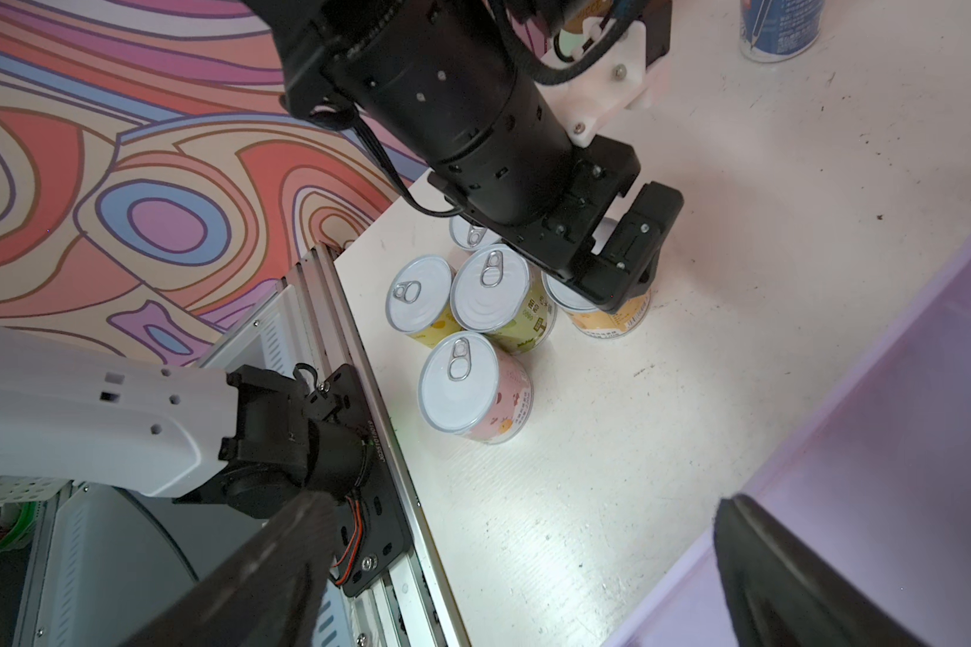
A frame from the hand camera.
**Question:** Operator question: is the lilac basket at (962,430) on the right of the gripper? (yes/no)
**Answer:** Yes.

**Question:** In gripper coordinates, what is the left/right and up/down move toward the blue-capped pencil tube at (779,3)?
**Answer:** 8.1 in right, then 5.6 in up.

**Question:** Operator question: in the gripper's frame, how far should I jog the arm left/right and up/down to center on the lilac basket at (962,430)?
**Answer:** 9.7 in right, then 3.0 in down.

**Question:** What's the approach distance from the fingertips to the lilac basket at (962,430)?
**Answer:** 4.3 in.

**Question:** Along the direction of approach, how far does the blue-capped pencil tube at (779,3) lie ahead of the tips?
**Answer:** 13.2 in.

